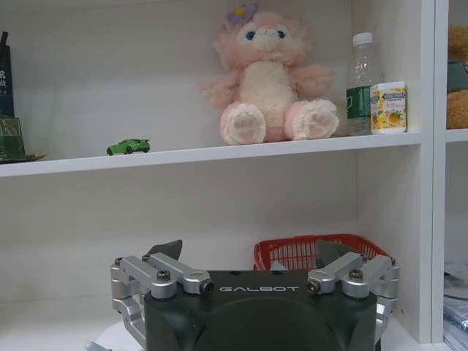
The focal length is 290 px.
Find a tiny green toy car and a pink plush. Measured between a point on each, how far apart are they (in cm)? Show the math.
Tiny green toy car: pixel (129, 146), depth ≈ 47.1 cm
Pink plush: pixel (262, 94), depth ≈ 50.8 cm
Difference in the image plane ≈ 24.1 cm
Depth difference = 50.8 − 47.1 = 3.7 cm
Straight-line distance = √(difference in the image plane² + depth difference²) = √(24.1² + 3.7²) = 24.4 cm
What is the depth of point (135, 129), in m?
0.659
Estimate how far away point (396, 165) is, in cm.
49.9
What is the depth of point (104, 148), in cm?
66.5
